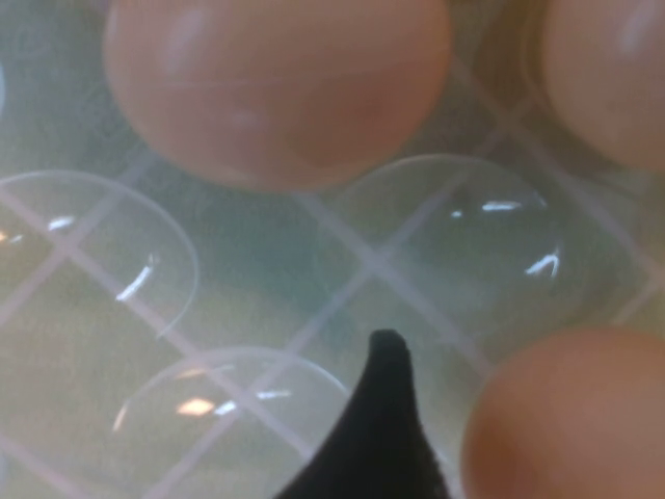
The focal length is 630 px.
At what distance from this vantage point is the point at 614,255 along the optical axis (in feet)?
0.452

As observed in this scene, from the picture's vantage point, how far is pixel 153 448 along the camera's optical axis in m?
0.138

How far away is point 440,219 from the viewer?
135mm

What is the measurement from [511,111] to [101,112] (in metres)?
0.084

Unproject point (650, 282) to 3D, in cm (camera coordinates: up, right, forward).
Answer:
(-0.6, 7.2, 13.9)

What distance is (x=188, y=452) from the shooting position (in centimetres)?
13.8

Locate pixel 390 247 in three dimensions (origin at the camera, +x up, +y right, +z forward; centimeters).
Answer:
(0.2, 1.4, 13.5)

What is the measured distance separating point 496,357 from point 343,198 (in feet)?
0.160

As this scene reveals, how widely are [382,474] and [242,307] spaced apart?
2.86 inches

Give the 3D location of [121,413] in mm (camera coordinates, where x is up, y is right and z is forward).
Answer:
(-34, -44, 137)

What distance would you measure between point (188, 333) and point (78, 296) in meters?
0.024

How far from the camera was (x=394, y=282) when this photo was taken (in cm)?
13.6

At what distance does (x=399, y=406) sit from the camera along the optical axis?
8.4cm

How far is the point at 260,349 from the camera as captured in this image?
0.136 metres

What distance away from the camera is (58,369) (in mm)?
135

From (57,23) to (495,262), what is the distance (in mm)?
102

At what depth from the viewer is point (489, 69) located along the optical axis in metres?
0.130
